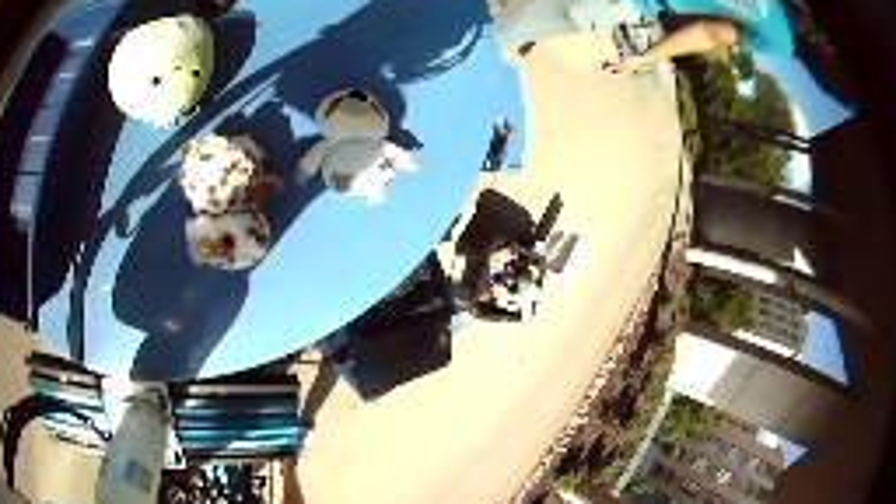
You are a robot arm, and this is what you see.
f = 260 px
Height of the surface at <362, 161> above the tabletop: 6.4 centimeters
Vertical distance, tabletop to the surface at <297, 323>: 0.0 centimeters
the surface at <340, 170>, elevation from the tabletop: 5.3 centimeters
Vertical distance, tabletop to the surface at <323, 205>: 0.0 centimeters
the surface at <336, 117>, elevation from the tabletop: 6.0 centimeters
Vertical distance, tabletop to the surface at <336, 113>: 6.1 centimeters
